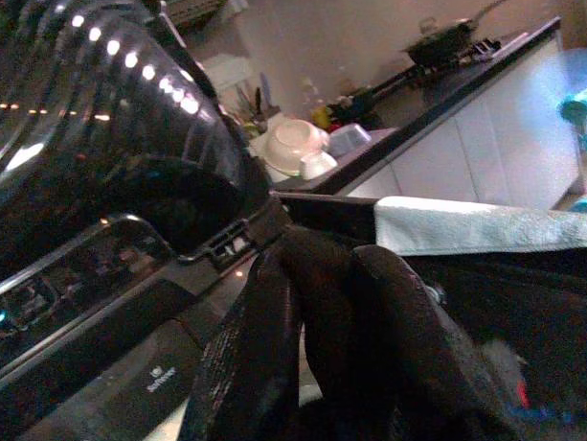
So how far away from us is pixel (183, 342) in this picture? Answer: 0.38 m
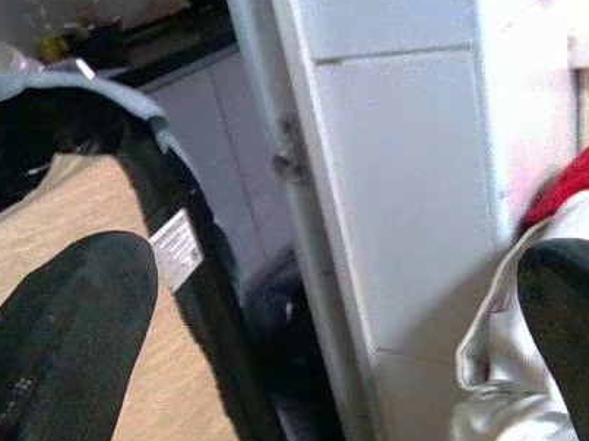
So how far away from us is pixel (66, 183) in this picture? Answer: 0.36 m
